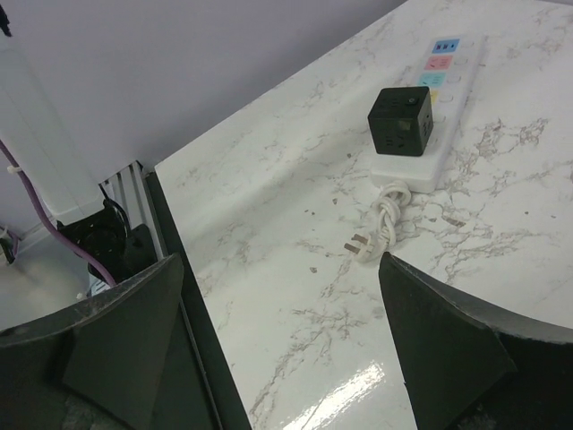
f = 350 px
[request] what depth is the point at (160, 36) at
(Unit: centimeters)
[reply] About 62.3 centimeters
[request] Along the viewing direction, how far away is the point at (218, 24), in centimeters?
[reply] About 65.3 centimeters
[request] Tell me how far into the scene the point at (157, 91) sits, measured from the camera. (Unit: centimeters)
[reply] About 67.8 centimeters
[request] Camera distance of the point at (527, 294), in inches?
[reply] About 12.6 inches
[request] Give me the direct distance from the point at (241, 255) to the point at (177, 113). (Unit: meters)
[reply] About 0.397 meters
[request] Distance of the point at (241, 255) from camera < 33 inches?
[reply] Yes
